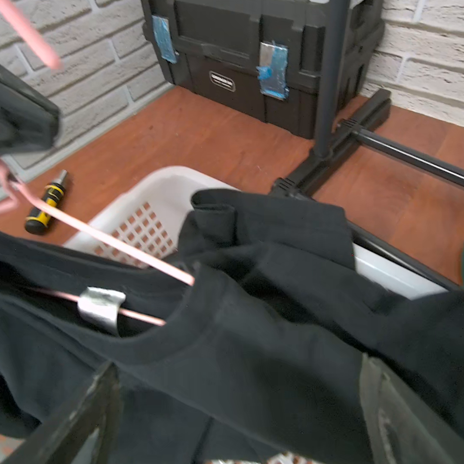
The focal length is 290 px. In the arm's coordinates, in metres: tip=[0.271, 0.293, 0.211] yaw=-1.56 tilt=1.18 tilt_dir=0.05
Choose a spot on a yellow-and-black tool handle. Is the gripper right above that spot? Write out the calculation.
Yellow-and-black tool handle: pixel (38, 221)
Going straight down, the gripper lands at: (266, 442)
Offset right in the picture ~ -0.311 m
Offset up in the picture ~ 0.234 m
Picture right, in the arm's axes = (cos(yaw), sin(yaw)) = (cos(-1.56), sin(-1.56)) = (0.011, -1.000)
Picture up, in the arm's axes = (-sin(yaw), cos(yaw)) = (1.000, 0.011)
Move = offset right * picture right + offset up * picture up = -0.311 * (0.011, -1.000) + 0.234 * (1.000, 0.011) = (0.231, 0.314) m
New position = tip + move = (0.271, 0.293) + (0.231, 0.314) = (0.502, 0.607) m
Length of the move = sqrt(0.231**2 + 0.314**2) = 0.390 m
Lined up (within 0.02 m)? 0.390 >= 0.02, so no
